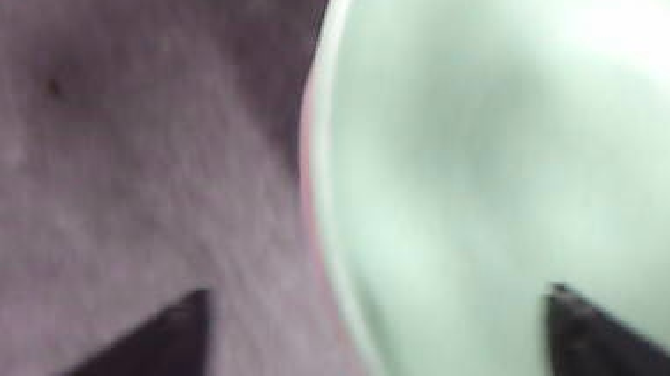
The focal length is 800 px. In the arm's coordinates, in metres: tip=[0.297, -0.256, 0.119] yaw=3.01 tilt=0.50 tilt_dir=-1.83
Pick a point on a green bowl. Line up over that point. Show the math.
Green bowl: at (631, 131)
Where the gripper would land: (374, 309)
Error right in the image ≈ 0.080 m
Error up in the image ≈ 0.046 m
Image right, in the arm's axes = (cos(yaw), sin(yaw)) = (cos(3.01), sin(3.01)) = (-0.991, 0.131)
Image up, in the arm's axes = (-sin(yaw), cos(yaw)) = (-0.131, -0.991)
Move = error right * image right + error up * image up = 0.080 * (-0.991, 0.131) + 0.046 * (-0.131, -0.991) = (-0.085, -0.035) m
Goal = tip + move = (0.297, -0.256) + (-0.085, -0.035) = (0.212, -0.291) m
Distance to move = sqrt((-0.085)^2 + (-0.035)^2) = 0.092 m
Lined up to begin with (within 0.02 m)? 0.092 >= 0.02, so no
